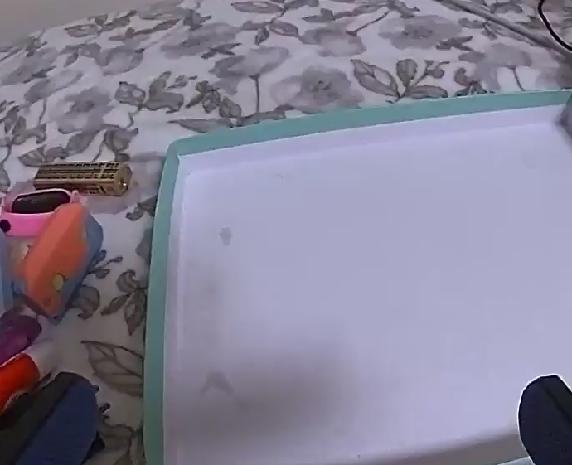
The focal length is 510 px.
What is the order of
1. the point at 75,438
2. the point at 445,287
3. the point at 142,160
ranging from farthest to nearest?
the point at 142,160, the point at 445,287, the point at 75,438

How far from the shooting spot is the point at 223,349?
0.888 feet

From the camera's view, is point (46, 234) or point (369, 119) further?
point (369, 119)

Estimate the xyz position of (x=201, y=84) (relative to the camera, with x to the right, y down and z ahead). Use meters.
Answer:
(-0.074, -0.129, 0.428)

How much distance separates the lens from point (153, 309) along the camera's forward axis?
0.909ft

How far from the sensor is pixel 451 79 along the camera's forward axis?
0.390 m

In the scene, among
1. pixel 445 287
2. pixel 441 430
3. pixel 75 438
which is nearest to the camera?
pixel 75 438

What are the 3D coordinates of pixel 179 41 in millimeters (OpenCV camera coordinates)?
(-109, -193, 486)

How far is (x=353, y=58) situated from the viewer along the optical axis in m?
0.424

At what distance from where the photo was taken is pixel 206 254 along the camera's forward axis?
12.28 inches

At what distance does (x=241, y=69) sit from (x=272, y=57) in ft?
0.099

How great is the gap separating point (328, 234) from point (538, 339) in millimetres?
137

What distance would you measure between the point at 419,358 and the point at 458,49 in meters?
0.294

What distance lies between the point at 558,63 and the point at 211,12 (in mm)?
358

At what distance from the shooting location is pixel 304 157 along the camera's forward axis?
35.0cm

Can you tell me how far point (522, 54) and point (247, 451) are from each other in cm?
39.3

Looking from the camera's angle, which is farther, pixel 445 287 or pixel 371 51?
pixel 371 51

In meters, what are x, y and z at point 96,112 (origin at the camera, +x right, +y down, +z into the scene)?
(-0.170, -0.107, 0.426)

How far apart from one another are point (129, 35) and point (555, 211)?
1.502 ft

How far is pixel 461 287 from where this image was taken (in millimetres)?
273

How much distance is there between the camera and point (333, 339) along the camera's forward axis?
0.869ft

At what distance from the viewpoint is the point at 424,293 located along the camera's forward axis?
0.273 metres

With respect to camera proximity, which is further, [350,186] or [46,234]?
[350,186]
